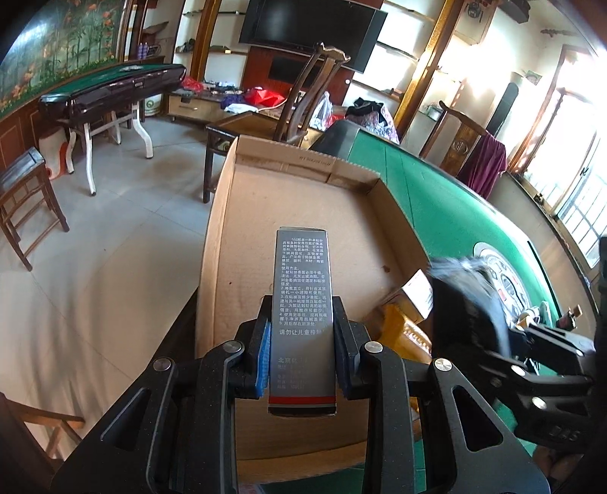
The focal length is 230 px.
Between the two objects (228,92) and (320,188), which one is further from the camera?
(228,92)

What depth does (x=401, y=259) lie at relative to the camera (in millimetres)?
249

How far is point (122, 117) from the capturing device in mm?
1113

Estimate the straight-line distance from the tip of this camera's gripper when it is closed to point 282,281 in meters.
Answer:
0.032

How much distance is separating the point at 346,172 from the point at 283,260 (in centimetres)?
22.4

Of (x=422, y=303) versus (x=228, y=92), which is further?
(x=228, y=92)

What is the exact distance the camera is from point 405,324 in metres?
0.153

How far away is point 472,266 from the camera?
0.395 ft

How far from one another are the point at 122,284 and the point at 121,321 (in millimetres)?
185

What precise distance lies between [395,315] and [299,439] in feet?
0.370

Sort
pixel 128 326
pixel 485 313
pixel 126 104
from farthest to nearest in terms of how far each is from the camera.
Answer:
pixel 126 104 > pixel 128 326 > pixel 485 313

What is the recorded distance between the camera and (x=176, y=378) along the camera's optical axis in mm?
63

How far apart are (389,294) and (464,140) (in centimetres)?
133.8

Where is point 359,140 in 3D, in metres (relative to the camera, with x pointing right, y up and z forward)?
(0.149, 0.271, 0.535)

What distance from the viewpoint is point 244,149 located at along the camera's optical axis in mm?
251

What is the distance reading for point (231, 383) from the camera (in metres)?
0.066

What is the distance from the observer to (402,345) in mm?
143

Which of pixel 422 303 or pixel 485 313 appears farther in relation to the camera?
pixel 422 303

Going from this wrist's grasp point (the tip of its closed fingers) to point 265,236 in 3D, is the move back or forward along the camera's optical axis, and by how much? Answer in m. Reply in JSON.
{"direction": "forward", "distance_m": 0.075}

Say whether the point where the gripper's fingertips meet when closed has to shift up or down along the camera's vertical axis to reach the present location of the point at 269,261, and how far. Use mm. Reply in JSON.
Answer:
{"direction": "up", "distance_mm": 24}

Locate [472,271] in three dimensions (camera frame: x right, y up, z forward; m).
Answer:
(0.107, -0.014, 0.116)

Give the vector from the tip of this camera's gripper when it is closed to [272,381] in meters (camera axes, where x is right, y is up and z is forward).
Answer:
(-0.011, -0.017, -0.050)

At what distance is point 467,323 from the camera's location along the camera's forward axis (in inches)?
3.89

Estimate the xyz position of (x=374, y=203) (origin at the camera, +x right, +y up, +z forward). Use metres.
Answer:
(0.102, 0.062, 0.309)

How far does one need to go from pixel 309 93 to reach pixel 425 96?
1446 millimetres

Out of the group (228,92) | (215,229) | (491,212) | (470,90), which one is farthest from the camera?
(228,92)

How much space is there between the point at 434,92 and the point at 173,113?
2.566 metres
